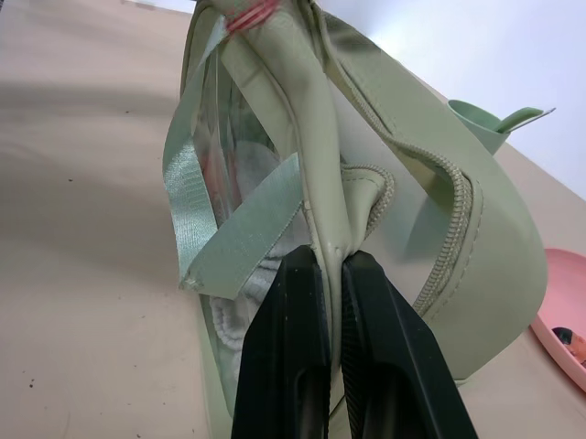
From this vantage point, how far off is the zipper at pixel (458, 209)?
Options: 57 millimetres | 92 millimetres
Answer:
92 millimetres
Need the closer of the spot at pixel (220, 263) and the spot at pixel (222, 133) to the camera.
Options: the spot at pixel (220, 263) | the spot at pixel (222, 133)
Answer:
the spot at pixel (220, 263)
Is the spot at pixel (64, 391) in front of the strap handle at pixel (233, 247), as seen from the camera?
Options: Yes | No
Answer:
No
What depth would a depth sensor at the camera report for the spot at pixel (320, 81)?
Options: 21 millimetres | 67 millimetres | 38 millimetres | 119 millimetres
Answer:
119 millimetres
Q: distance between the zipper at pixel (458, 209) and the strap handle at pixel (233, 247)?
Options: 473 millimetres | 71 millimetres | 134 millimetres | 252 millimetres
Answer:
71 millimetres
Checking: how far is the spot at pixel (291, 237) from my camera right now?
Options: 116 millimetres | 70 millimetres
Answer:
116 millimetres
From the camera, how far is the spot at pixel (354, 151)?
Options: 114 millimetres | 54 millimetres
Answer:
114 millimetres
